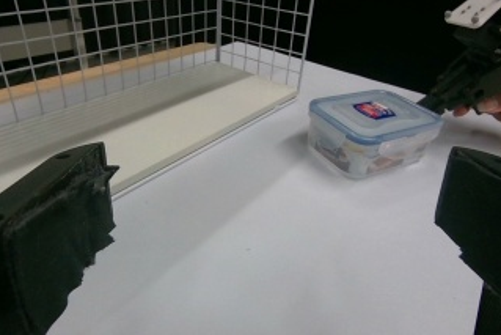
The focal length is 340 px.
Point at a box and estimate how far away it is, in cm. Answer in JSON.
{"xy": [373, 129], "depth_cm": 32.0}
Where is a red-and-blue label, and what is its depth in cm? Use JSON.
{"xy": [369, 109], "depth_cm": 35.6}
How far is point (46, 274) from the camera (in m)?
0.064
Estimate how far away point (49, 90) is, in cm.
43.2
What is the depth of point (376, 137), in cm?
30.8
